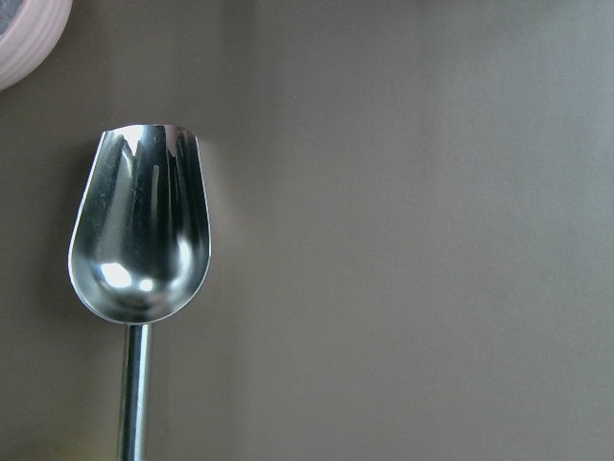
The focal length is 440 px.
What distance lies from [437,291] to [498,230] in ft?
0.220

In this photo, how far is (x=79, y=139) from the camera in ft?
1.119

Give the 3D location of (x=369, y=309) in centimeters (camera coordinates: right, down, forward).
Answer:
(4.8, 6.3, 34.8)

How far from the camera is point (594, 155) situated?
1.128ft

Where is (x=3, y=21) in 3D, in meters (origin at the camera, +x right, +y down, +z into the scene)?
(-0.198, -0.134, 0.285)

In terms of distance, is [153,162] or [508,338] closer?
[153,162]

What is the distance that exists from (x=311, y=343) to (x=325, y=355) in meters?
0.015

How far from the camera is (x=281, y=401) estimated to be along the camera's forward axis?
35.0 centimetres

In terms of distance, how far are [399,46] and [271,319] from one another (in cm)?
23.2

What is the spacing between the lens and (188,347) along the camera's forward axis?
348 mm

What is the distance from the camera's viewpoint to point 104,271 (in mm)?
313

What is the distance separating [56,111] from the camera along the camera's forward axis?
34.0 centimetres

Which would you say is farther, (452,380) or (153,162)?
(452,380)

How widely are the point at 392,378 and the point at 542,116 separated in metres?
0.235

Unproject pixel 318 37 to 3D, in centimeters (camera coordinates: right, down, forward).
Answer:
(0.8, -14.6, 33.9)

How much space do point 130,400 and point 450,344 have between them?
0.789ft

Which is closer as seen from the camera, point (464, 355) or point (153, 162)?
point (153, 162)

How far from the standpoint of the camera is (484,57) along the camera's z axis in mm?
340

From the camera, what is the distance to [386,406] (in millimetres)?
351

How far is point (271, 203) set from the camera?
344mm

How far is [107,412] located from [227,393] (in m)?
0.096
